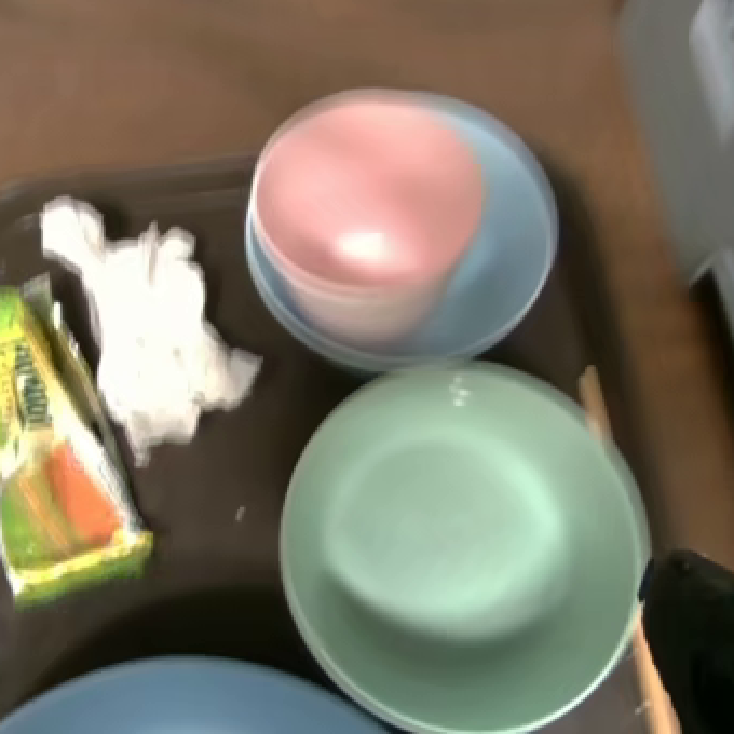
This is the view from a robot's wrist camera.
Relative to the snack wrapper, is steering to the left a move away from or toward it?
toward
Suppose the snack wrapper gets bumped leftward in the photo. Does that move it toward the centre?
no
